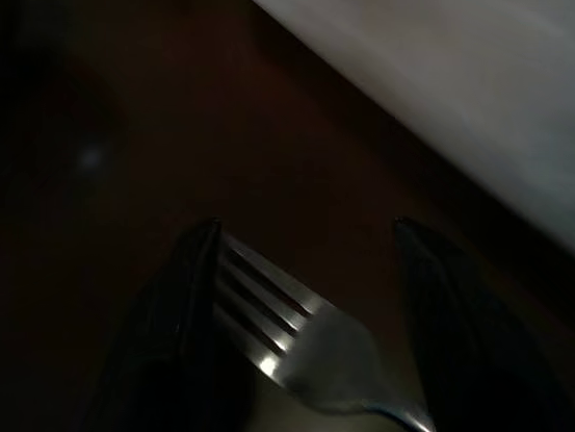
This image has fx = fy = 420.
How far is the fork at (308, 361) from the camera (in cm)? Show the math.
Physical size ≈ 2.3 cm
Edge pixels: (288, 392), (342, 311)
Apparent size = sqrt((342 - 288)^2 + (392 - 311)^2) = 97 px
Distance = focal length * physical size / apparent size = 420 * 2.3 / 97 = 10.0 cm
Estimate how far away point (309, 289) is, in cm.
10.8
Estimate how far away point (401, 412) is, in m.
0.091
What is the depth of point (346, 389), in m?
0.097
